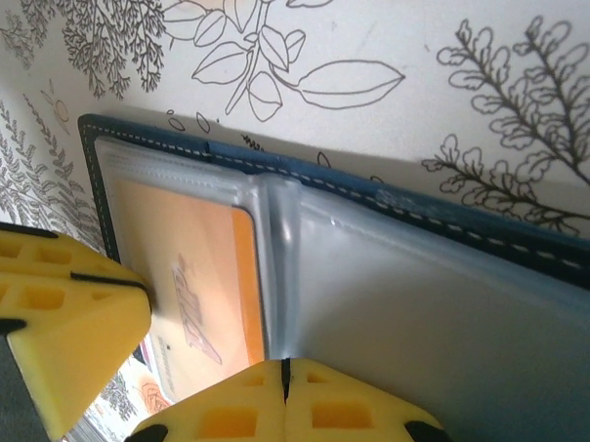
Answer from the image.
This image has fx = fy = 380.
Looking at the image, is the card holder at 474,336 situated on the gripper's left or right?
right
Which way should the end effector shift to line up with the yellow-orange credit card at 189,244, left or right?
left
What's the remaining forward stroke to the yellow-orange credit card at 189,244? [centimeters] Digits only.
1.8
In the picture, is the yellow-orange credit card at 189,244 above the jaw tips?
yes
